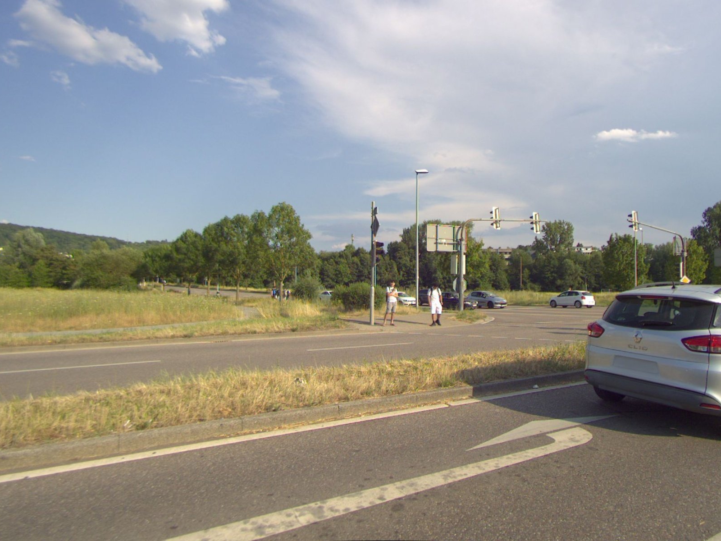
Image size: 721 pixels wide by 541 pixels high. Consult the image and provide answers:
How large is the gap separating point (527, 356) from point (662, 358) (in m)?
3.33

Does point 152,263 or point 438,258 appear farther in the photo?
point 152,263

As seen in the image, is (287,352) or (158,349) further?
(158,349)

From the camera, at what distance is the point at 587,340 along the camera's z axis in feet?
14.9

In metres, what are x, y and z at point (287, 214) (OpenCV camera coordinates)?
(-6.17, -4.60, 38.24)

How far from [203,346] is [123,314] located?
34.7 feet

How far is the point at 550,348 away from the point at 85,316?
748 inches

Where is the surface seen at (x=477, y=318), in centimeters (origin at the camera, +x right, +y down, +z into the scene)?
(519, 201, 1931)

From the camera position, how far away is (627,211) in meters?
30.6

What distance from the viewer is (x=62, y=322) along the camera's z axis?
57.5 feet

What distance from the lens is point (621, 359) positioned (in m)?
4.15

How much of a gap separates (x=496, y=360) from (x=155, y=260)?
3134 inches

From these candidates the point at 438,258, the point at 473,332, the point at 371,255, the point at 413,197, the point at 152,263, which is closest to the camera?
the point at 473,332

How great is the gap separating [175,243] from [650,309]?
6518 centimetres

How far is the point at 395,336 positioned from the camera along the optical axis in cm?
1244

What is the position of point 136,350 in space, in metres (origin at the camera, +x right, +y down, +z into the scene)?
(-5.00, 1.72, 10.27)

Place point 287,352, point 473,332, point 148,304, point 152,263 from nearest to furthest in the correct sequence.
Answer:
point 287,352 → point 473,332 → point 148,304 → point 152,263

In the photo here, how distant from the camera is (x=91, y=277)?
250 feet

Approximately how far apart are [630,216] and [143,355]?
106 ft

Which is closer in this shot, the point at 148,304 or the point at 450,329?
the point at 450,329

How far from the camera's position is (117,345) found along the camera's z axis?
36.4ft

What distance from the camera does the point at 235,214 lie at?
154ft

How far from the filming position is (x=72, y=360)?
8.78 m
